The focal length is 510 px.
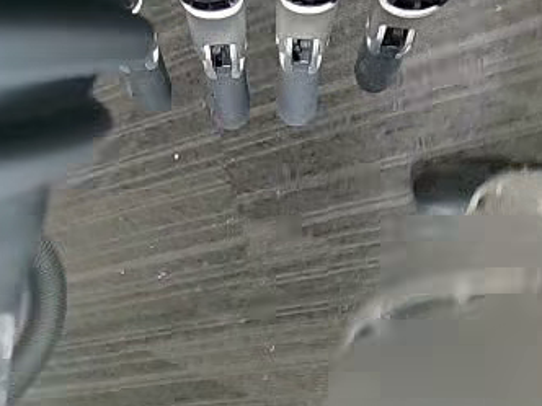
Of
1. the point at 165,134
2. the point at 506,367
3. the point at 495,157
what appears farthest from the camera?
the point at 165,134

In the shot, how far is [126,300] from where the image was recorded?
2.510ft

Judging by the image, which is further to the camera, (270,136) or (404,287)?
(270,136)

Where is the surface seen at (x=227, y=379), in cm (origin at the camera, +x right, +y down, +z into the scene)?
(-6.2, 24.6, 72.2)

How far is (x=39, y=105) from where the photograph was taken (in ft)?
0.202

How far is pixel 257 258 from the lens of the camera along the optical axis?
27.07 inches

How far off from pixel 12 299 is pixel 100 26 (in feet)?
0.135

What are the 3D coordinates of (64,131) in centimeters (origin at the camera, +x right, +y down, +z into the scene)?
(-2.7, -0.9, 6.5)

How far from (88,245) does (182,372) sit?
236 mm

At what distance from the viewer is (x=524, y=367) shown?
143mm

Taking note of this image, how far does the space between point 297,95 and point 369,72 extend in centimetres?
3.1

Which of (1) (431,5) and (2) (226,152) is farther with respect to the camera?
(2) (226,152)

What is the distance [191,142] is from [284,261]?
0.206m

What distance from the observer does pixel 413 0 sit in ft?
0.470

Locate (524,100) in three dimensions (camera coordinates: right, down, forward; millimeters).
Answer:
(271, -110, 563)

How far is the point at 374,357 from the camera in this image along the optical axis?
16.5 cm

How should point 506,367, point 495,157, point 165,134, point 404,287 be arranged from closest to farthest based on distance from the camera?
point 506,367, point 404,287, point 495,157, point 165,134

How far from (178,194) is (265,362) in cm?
25.8

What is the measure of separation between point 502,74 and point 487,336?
0.486 m

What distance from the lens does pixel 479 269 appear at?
0.186 metres

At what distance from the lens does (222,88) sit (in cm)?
21.9

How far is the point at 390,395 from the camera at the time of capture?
0.149 meters

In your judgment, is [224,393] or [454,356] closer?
[454,356]
